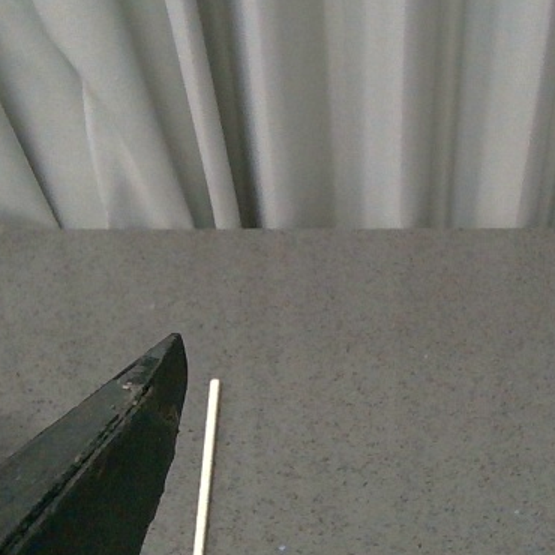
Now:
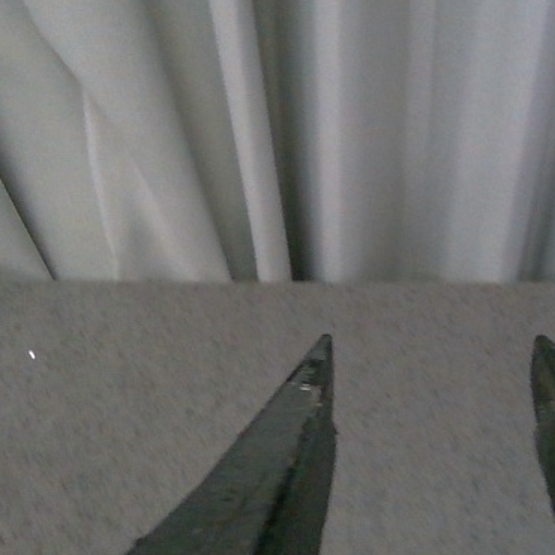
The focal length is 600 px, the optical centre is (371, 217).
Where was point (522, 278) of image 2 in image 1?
[419, 223]
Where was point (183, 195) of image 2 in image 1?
[156, 159]
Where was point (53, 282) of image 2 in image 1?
[58, 230]
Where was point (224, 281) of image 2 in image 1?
[188, 227]
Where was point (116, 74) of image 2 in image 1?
[103, 66]
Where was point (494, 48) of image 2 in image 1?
[376, 45]
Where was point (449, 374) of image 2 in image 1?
[347, 285]
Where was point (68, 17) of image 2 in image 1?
[69, 26]
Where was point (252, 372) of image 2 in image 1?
[203, 284]
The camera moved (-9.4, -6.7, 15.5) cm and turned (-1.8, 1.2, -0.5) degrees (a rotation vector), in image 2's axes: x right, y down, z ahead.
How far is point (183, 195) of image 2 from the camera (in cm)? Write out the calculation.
Same point in image 1: (156, 159)
Lens distortion: small
With the camera's turn undone = (156, 159) rotated by (1.8, -1.2, 0.5) degrees = (142, 137)
Shift in y = 137 - 195 = -58 px
Pixels from centre = 137 - 217 = -80 px
Depth = (focal length * move down - pixels from centre * move ahead) / shift = (600 * (-6.7) - (-80) * 15.5) / (-58) = (-4020 - (-1240)) / (-58) = -2780 / (-58) = 47.9 cm
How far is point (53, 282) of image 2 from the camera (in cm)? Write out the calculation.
Same point in image 1: (58, 230)
Lens distortion: small
With the camera's turn undone = (58, 230) rotated by (1.8, -1.2, 0.5) degrees = (42, 208)
Shift in y = 208 - 282 = -74 px
Pixels from centre = 208 - 217 = -9 px
Depth = (focal length * move down - pixels from centre * move ahead) / shift = (600 * (-6.7) - (-9) * 15.5) / (-74) = (-4020 - (-139.5)) / (-74) = -3880.5 / (-74) = 52.4 cm
